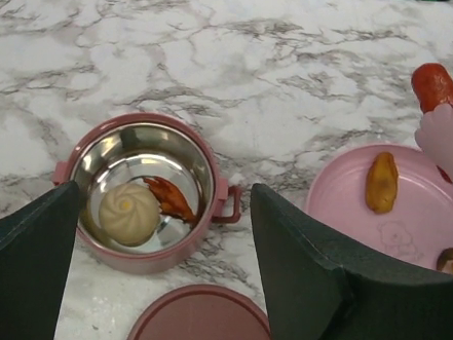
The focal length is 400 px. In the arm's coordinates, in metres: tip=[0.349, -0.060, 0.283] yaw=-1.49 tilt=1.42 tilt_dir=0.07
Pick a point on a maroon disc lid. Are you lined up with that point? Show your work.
Maroon disc lid: pixel (204, 334)
Spot straight below the gripper: (167, 306)
Gap right in the image: about 0.033 m
Gap up in the image: about -0.024 m
Image right, in the arm's axes = (cos(yaw), sin(yaw)) = (cos(-1.49), sin(-1.49)) = (0.081, -0.997)
Image up, in the arm's axes = (-sin(yaw), cos(yaw)) = (0.997, 0.081)
Move = gap right * image right + gap up * image up = 0.033 * (0.081, -0.997) + (-0.024) * (0.997, 0.081) = (-0.021, -0.035) m
New position = tip + move = (0.349, -0.060) + (-0.021, -0.035) = (0.328, -0.095) m
Length of the move = sqrt((-0.021)^2 + (-0.035)^2) = 0.041 m
Lined up (within 0.02 m)? 0.041 >= 0.02, so no
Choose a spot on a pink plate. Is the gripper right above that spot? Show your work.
Pink plate: pixel (428, 221)
Spot straight below the gripper: (167, 306)
Gap right in the image: about 0.274 m
Gap up in the image: about 0.083 m
Image right, in the arm's axes = (cos(yaw), sin(yaw)) = (cos(-1.49), sin(-1.49)) = (0.081, -0.997)
Image up, in the arm's axes = (-sin(yaw), cos(yaw)) = (0.997, 0.081)
Move = gap right * image right + gap up * image up = 0.274 * (0.081, -0.997) + 0.083 * (0.997, 0.081) = (0.105, -0.266) m
New position = tip + move = (0.349, -0.060) + (0.105, -0.266) = (0.454, -0.326) m
Length of the move = sqrt(0.105^2 + (-0.266)^2) = 0.286 m
Lined up (within 0.02 m)? 0.286 >= 0.02, so no
